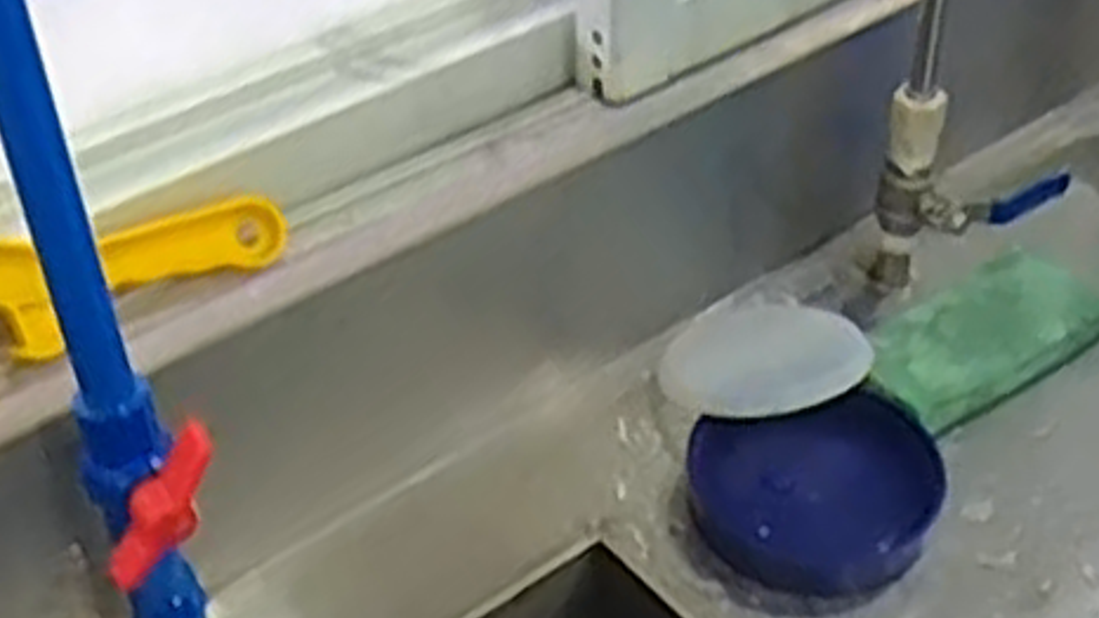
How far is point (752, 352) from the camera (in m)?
0.77
